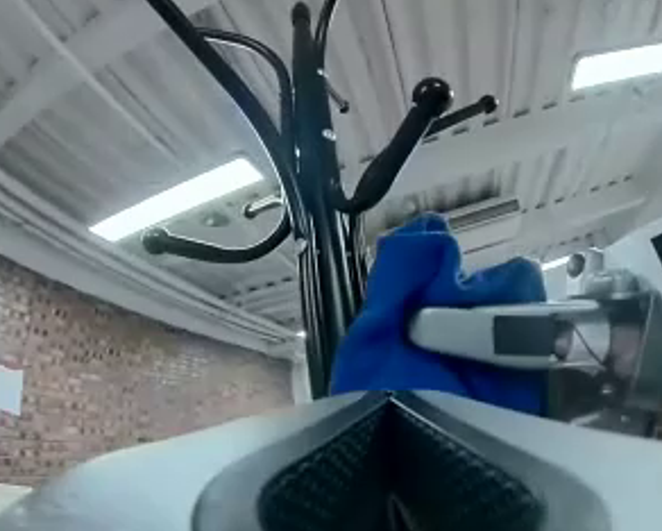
If you measured straight from the spot at pixel (x=644, y=119) to the spot at pixel (x=248, y=284) with a ruler, what would you get? I need it in feet.
14.5
Straight-line distance, the spot at pixel (x=182, y=327) to the spot at pixel (x=153, y=178)? I need it in feet.
6.0
So how far away from us is the spot at pixel (x=109, y=89) in this picture? I need it in feet.
5.5
Compare the depth of the spot at pixel (x=153, y=178) and the spot at pixel (x=459, y=41); which is closer to the camera?
spot at pixel (x=459, y=41)
